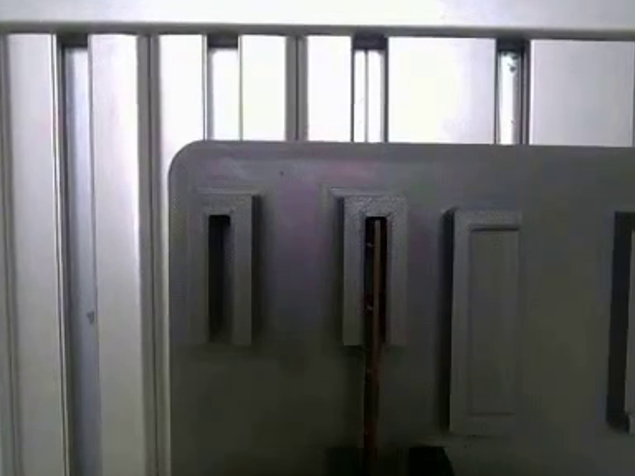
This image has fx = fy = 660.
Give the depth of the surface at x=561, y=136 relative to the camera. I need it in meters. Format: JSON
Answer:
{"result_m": 0.179}
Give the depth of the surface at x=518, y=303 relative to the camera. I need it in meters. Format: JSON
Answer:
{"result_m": 0.168}
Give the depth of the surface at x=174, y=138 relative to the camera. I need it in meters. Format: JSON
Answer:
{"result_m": 0.178}
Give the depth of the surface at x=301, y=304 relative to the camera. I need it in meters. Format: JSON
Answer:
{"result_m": 0.170}
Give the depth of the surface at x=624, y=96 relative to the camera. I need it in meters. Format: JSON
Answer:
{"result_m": 0.180}
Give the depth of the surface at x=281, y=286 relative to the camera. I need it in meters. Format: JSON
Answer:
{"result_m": 0.170}
